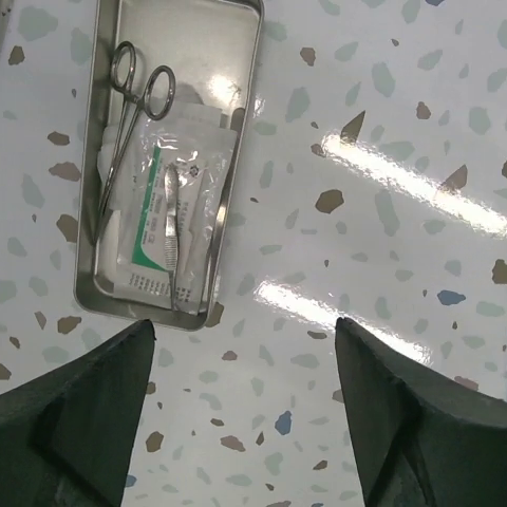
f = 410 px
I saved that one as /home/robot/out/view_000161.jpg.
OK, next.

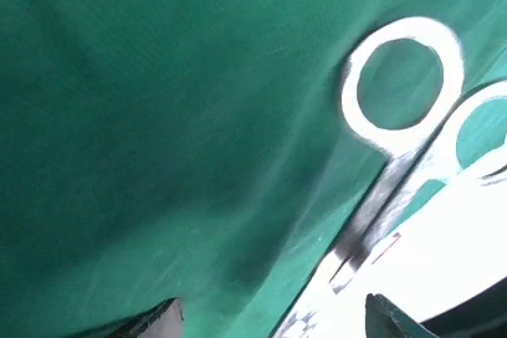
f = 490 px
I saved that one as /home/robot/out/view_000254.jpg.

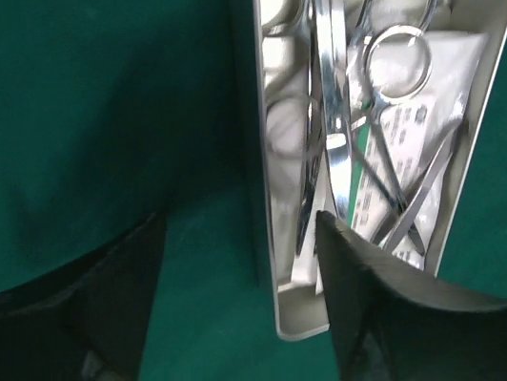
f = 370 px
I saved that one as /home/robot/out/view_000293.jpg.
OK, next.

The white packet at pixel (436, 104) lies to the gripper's right.
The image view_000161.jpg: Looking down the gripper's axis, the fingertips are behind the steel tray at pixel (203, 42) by 17.7 centimeters.
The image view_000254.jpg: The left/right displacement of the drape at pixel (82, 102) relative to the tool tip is 1.7 centimeters left.
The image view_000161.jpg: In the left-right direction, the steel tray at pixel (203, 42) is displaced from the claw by 2.9 centimeters left.
